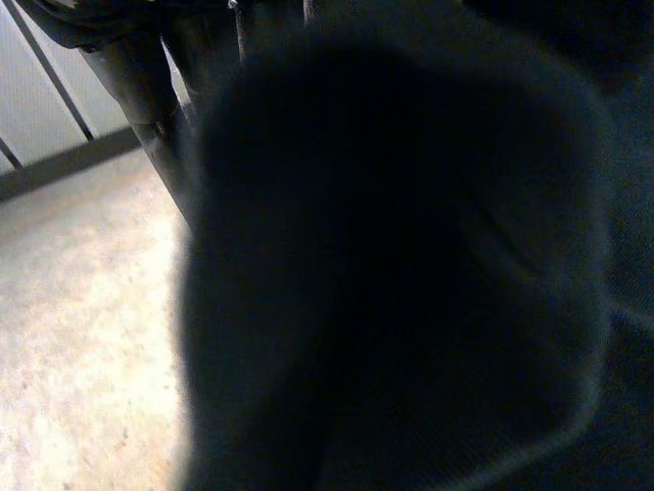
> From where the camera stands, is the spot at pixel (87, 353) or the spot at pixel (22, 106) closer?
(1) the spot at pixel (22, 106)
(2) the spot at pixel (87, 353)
(2)
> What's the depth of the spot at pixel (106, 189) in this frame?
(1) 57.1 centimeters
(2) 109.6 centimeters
(2)
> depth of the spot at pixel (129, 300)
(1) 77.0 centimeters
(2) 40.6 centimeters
(1)
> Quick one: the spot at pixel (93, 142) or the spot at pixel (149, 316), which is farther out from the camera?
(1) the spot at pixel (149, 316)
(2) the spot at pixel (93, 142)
(2)
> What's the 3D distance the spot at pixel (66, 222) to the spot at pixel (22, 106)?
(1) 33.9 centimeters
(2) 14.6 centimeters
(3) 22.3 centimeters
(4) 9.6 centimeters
(1)
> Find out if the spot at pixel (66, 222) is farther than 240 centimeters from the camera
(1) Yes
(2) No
(2)
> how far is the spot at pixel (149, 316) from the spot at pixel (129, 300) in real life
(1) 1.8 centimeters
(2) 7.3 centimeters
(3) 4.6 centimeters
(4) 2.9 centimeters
(2)
